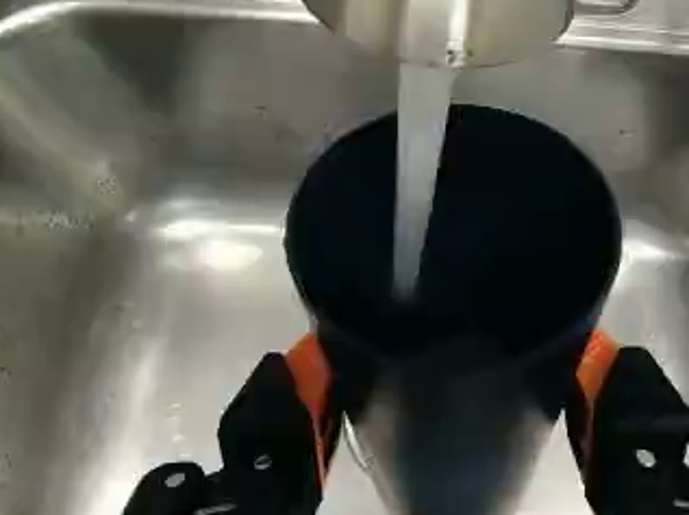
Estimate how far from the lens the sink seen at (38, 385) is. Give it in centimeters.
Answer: 38.3 cm
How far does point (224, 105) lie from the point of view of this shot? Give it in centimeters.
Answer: 37.9 cm
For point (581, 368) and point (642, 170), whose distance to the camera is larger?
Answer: point (642, 170)
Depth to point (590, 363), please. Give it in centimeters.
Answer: 14.1 cm
